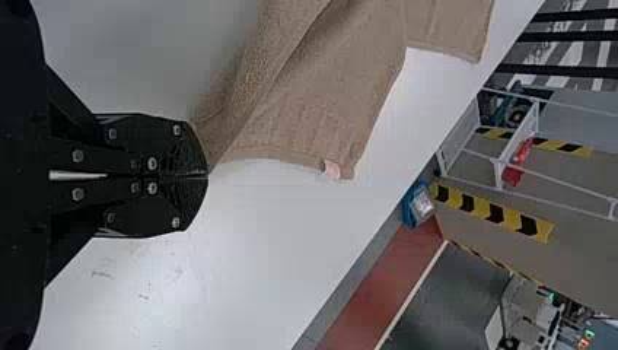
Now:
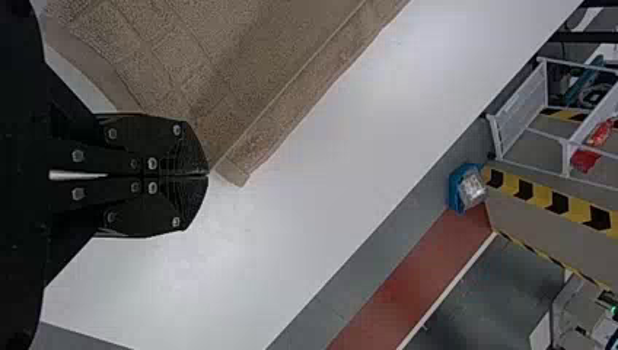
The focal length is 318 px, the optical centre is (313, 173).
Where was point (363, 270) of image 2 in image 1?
hidden
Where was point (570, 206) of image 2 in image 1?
[505, 216]
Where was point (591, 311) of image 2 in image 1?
[533, 300]
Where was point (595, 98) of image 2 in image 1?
[517, 118]
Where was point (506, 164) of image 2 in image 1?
[450, 179]
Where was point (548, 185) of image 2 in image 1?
[486, 198]
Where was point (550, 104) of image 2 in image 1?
[482, 123]
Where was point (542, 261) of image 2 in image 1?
[488, 264]
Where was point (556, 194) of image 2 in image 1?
[492, 206]
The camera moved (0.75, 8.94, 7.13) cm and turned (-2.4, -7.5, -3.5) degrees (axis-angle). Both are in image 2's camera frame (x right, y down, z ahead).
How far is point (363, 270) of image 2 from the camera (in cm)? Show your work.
Match in image 1: hidden, so can't triangulate
Depth ~ 191.1 cm
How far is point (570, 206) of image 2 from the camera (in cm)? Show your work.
Match in image 1: (505, 216)
Lens distortion: small
Corrected for the turn = (505, 216) rotated by (2.4, 7.5, 3.5) degrees = (563, 220)
Parallax in y = 220 - 206 = 14 px
Pixels from centre = 220 - 173 = 47 px
Depth = (focal length * move down - pixels from centre * move ahead) / parallax = (318 * 8.94 - 47 * 7.13) / 14 = (2842.92 - 335.11) / 14 = 2507.81 / 14 = 179.1 cm
